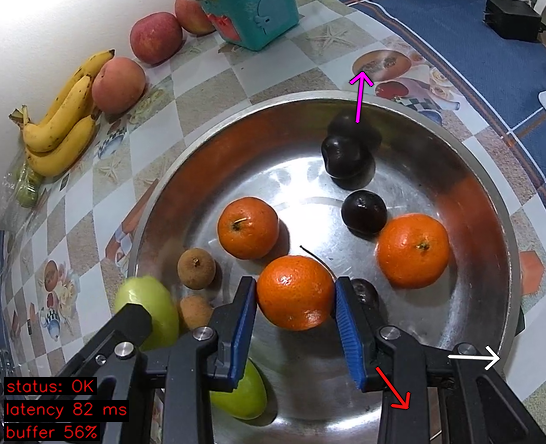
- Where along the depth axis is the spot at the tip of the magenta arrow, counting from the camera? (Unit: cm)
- The depth is 18.2 centimeters.
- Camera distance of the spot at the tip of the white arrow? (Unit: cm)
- Around 8.0 centimeters.
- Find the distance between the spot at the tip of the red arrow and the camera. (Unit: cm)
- About 4.6 centimeters from the camera.
